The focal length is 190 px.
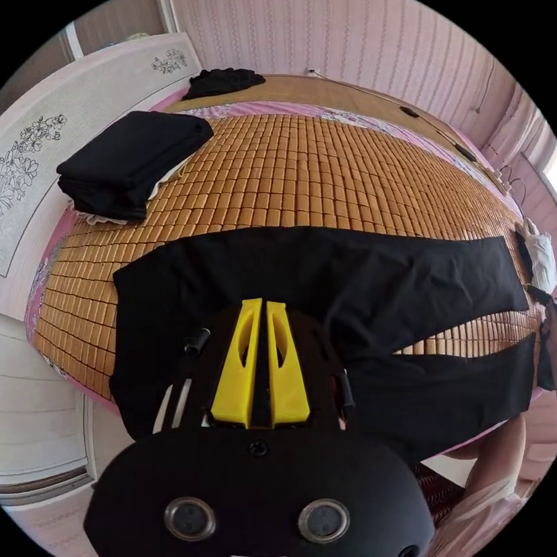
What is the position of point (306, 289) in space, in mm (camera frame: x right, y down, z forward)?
(41, 16, 270)

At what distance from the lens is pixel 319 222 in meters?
0.334

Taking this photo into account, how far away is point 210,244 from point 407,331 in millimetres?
343

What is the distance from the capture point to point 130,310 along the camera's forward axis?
25.2cm

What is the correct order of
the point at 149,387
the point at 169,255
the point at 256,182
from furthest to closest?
the point at 256,182 > the point at 169,255 > the point at 149,387

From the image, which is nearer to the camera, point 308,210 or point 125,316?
point 125,316

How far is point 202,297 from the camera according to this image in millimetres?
260

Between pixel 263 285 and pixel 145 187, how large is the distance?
0.293m

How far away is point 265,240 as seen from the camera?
29.7 centimetres

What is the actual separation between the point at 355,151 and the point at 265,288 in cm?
49.0

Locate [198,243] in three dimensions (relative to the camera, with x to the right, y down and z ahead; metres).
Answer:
(-0.130, -0.059, 0.290)

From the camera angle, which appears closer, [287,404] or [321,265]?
[287,404]

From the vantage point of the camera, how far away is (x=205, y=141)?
40.9 cm

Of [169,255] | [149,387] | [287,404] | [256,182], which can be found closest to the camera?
[287,404]

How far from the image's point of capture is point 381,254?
30.0 cm

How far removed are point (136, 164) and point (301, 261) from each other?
33.9cm

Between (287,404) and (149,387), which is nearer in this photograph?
(287,404)

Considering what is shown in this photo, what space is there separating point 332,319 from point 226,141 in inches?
21.47

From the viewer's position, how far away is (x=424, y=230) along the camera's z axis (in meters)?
0.353

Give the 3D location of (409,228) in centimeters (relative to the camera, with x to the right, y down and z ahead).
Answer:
(28.0, -11.4, 35.0)

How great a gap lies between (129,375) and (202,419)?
28.0 cm

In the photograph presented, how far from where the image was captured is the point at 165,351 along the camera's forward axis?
22.9cm

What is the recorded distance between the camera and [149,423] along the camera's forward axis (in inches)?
7.23
